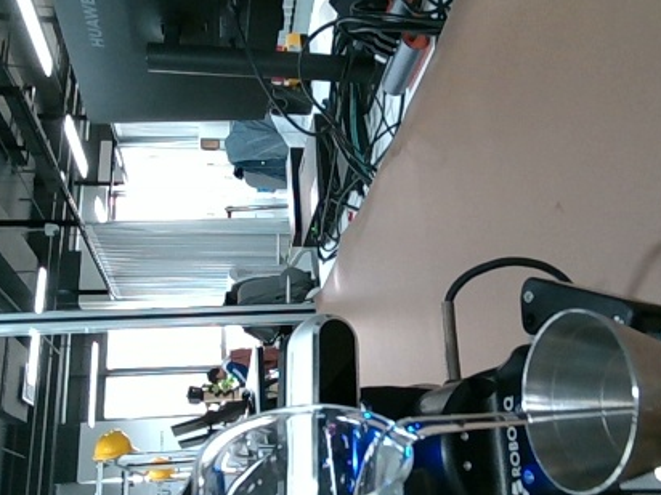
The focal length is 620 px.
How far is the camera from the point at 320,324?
26.2cm

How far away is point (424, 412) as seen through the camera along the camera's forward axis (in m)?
0.274

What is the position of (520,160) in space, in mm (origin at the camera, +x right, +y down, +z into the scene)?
(146, -66, 473)

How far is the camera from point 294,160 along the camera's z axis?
145.3 cm

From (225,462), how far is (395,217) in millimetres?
666

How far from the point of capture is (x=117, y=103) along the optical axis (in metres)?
1.076

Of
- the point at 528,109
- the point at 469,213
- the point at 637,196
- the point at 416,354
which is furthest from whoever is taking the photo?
the point at 416,354

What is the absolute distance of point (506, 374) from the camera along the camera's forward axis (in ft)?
0.798

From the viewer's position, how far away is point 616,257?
1.172ft

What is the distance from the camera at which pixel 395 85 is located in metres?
0.784

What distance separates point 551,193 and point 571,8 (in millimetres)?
121

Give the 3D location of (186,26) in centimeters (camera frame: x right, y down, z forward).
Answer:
(-21.0, -32.4, 92.8)

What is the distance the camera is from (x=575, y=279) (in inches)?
15.75

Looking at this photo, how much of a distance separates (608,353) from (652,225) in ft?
0.670

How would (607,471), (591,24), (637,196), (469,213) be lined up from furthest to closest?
(469,213)
(591,24)
(637,196)
(607,471)

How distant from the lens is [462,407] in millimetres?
254

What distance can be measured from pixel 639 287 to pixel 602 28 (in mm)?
158

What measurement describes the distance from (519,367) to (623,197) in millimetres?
169

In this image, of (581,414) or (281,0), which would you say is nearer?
(581,414)

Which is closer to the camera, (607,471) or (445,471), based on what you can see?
(607,471)

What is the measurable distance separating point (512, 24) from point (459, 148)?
0.447ft

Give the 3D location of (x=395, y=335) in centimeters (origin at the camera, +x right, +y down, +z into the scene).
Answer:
(8.5, 11.6, 80.7)
